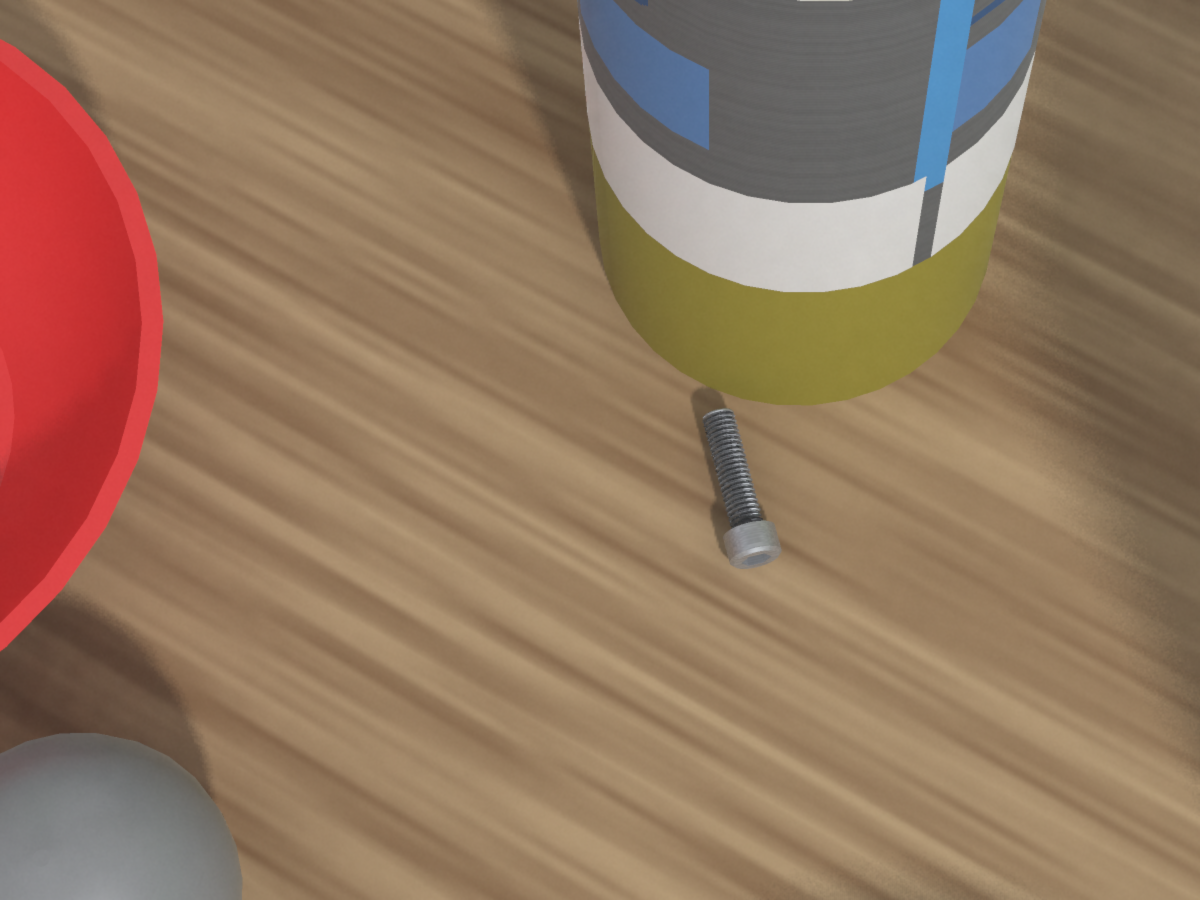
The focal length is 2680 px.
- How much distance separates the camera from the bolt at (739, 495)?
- 388 mm
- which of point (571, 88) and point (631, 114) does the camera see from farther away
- point (571, 88)
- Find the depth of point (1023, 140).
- 415 mm
